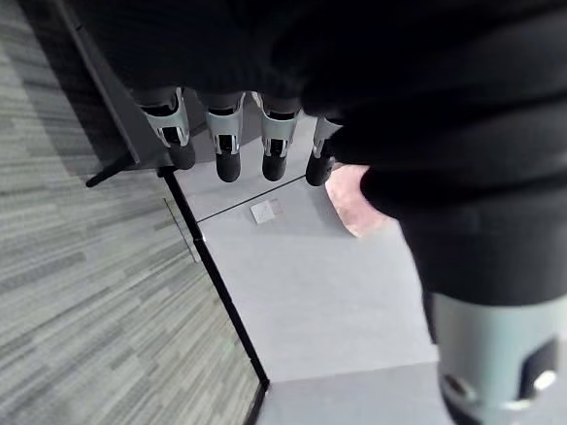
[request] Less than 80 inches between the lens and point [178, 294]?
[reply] yes
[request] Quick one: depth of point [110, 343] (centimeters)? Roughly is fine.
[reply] It's 74 centimeters away.
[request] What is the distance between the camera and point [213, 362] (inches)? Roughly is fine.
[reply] Looks like 41 inches.
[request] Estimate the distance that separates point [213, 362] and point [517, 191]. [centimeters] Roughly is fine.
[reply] Estimated: 115 centimeters.
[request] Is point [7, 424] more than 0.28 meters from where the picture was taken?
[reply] yes
